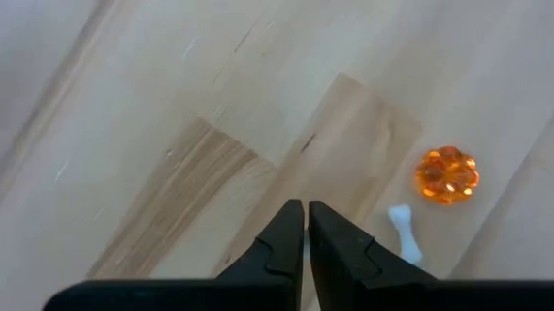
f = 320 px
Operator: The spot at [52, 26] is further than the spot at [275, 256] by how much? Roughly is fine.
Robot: I'd say 6 cm.
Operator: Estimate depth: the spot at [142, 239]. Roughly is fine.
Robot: About 13 cm from the camera.
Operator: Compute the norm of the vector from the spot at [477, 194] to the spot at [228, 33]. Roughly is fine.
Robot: ~13 cm
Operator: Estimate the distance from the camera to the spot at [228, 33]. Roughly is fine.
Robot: It's roughly 13 cm from the lens.
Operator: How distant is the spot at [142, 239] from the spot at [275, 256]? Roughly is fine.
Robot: approx 9 cm
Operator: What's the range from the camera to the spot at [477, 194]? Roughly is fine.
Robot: 13 cm.
